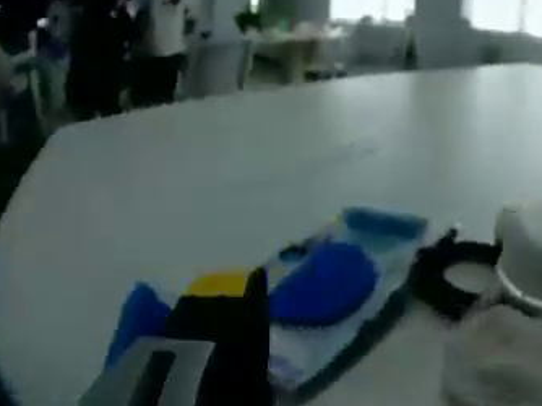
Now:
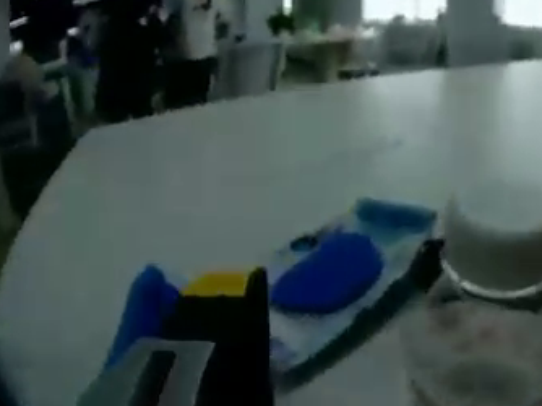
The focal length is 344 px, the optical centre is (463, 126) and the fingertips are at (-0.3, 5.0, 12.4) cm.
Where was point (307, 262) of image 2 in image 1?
[299, 273]
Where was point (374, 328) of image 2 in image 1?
[374, 340]
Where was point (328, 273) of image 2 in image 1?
[322, 285]
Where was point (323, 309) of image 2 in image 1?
[322, 321]
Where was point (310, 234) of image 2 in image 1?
[298, 244]
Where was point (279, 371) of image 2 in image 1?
[285, 388]
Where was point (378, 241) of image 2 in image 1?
[370, 250]
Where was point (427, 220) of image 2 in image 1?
[417, 227]
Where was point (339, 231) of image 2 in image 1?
[329, 241]
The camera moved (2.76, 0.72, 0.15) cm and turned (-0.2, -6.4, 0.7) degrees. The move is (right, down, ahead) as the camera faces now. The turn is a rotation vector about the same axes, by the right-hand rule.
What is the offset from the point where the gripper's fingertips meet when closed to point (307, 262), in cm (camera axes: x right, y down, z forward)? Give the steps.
In image 1: (299, 273)
Lens distortion: too large to triangulate
Depth by eye: about 27.2 cm
Right of the camera: about -14.2 cm
Down from the camera: about 12.4 cm
From the fingertips = (right, down, depth) - fingertips = (-14.2, 12.4, 27.2) - (-0.3, 5.0, 12.4) = (-13.9, 7.4, 14.8) cm
Between the fingers? no
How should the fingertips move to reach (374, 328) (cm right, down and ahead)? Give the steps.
In image 1: (374, 340)
Lens distortion: large, but it mostly cancels out here
Corrected for the turn = (374, 340) rotated by (0.2, 6.4, -0.7) degrees = (417, 335)
Shift in x = 417 - 374 = 43 px
Pixels from centre = 417 - 463 = -46 px
Depth = (focal length * move right - pixels from centre * move ahead) / shift = (344 * 2.76 - (-46) * 0.15) / 43 = (949.44 - (-6.9)) / 43 = 956.34 / 43 = 22.2 cm
Right of the camera: about -6.8 cm
Down from the camera: about 15.4 cm
From the fingertips = (right, down, depth) - fingertips = (-6.8, 15.4, 22.2) - (-0.3, 5.0, 12.4) = (-6.5, 10.4, 9.8) cm
Between the fingers? no
